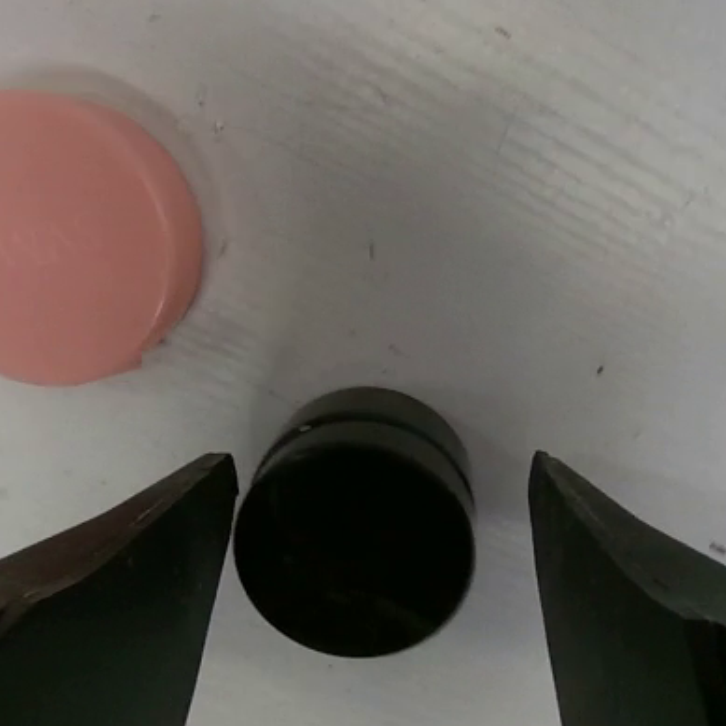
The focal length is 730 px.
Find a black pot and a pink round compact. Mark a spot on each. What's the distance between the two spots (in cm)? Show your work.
Black pot: pixel (355, 521), depth ≈ 13.6 cm
Pink round compact: pixel (47, 230), depth ≈ 13.4 cm
Difference in the image plane ≈ 7.8 cm
Depth difference = 13.6 - 13.4 = 0.2 cm
Straight-line distance = √(difference in the image plane² + depth difference²) = √(7.8² + 0.2²) = 7.8 cm
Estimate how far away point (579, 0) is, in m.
0.132
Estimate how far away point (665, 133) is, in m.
0.139
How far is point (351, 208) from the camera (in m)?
0.146
